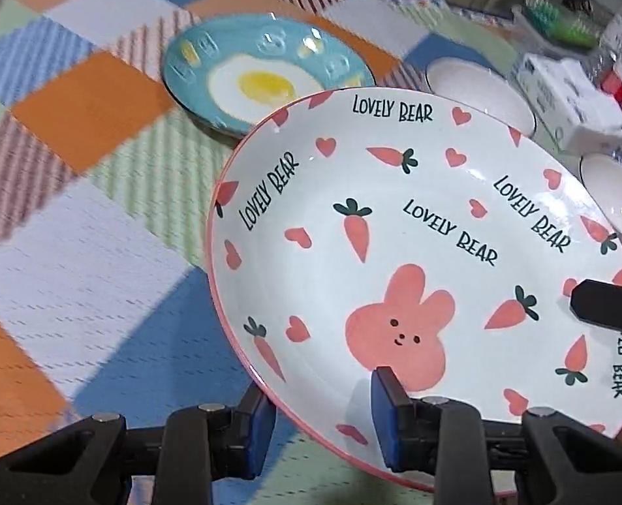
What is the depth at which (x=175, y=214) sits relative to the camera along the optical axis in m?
0.342

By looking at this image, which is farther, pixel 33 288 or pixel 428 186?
pixel 33 288

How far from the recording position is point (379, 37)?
21.86 inches

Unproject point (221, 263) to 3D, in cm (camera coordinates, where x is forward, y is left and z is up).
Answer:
(15.7, 2.9, -0.3)

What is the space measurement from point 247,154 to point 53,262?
0.193 meters

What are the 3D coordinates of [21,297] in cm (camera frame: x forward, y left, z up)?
(27.7, 18.9, -2.7)

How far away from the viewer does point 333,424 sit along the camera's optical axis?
14.3 centimetres

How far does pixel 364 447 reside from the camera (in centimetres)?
13.8

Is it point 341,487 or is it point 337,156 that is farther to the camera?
point 341,487

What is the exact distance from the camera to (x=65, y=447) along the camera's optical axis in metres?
0.082

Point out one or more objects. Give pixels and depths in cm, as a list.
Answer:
- white bunny plate (419, 271): 20.3 cm
- patchwork cloth (53, 206): 32.0 cm

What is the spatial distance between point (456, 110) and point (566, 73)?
0.430 meters

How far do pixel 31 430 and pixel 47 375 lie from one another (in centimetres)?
3.6

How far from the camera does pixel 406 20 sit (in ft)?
1.983

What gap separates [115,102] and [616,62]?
58.4 centimetres

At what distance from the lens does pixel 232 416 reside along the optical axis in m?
0.108

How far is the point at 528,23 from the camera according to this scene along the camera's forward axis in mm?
603

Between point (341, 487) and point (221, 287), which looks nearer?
point (221, 287)
